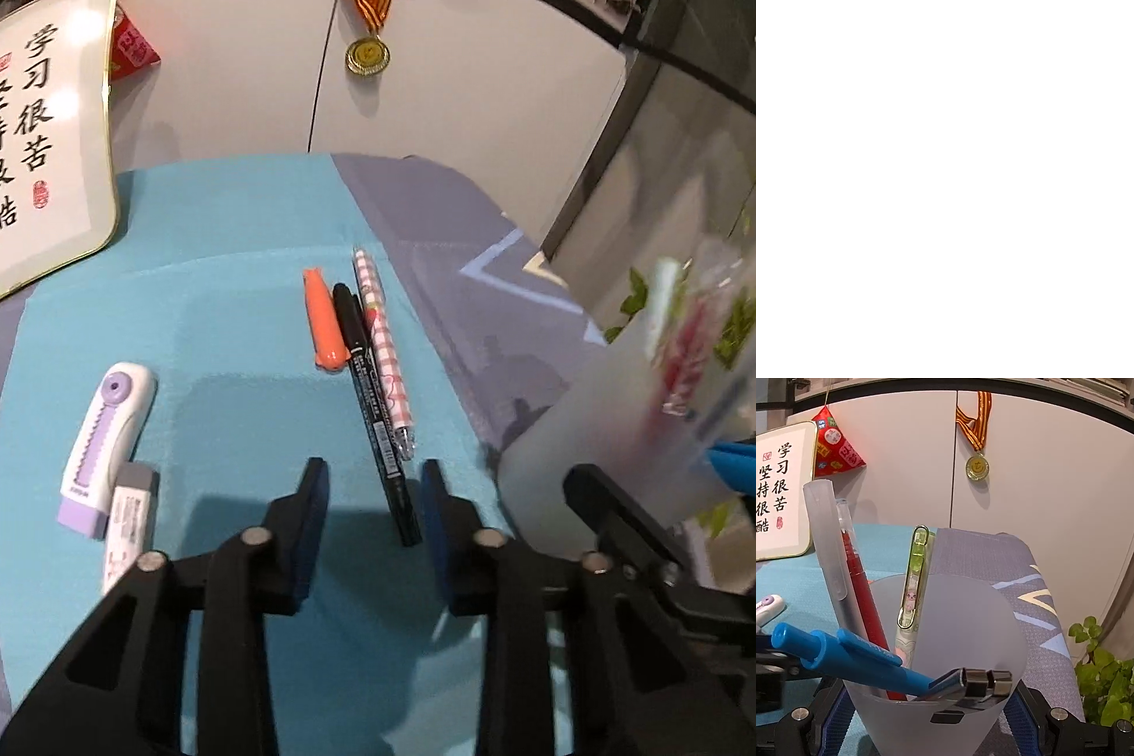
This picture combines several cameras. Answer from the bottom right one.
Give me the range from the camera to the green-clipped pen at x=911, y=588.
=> Approximately 105 millimeters.
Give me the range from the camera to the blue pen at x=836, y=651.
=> Approximately 53 millimeters.
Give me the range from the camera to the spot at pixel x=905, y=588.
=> Approximately 104 millimeters.
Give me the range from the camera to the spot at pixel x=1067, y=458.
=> Approximately 488 millimeters.
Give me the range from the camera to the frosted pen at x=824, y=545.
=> Approximately 67 millimeters.
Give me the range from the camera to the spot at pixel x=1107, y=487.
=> Approximately 492 millimeters.
